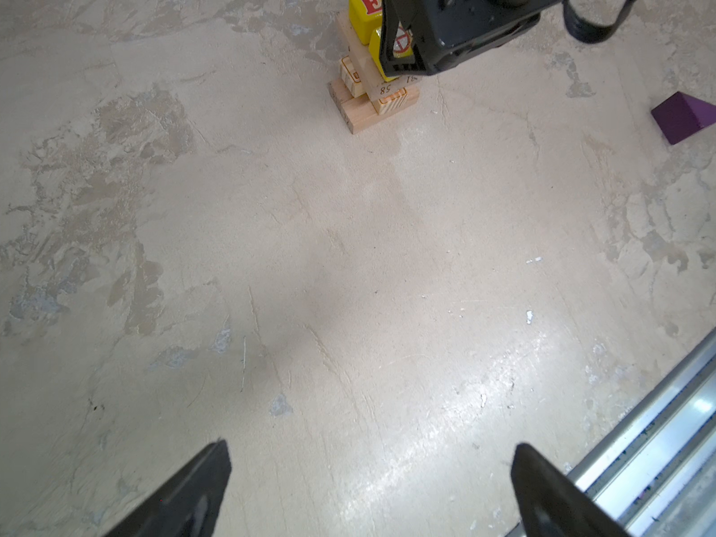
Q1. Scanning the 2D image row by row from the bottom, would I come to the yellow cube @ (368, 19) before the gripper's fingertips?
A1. no

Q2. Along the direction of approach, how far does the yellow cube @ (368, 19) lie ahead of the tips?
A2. 22.1 cm

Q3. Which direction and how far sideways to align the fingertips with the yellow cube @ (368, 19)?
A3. right by 0.2 cm

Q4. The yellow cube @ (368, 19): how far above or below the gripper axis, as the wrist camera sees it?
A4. up by 13.7 cm

